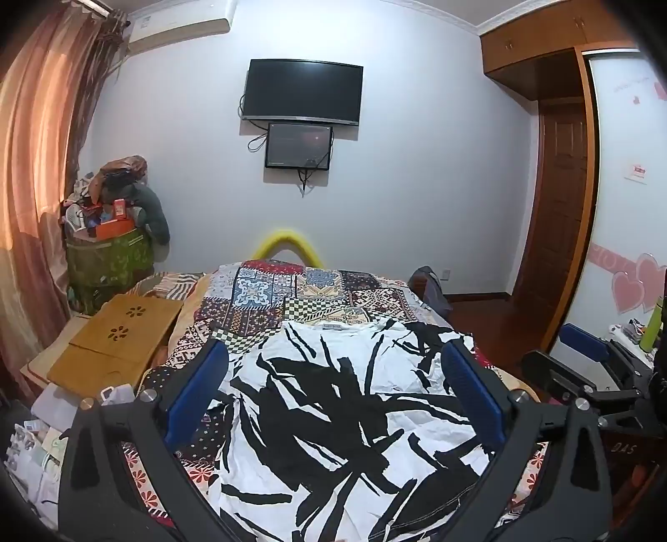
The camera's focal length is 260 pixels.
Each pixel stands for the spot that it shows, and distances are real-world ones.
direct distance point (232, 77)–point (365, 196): 126 centimetres.
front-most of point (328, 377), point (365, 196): Point (328, 377).
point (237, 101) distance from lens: 132 centimetres.
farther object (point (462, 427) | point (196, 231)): Point (196, 231).
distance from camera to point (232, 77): 125 centimetres.
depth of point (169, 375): 41 centimetres.
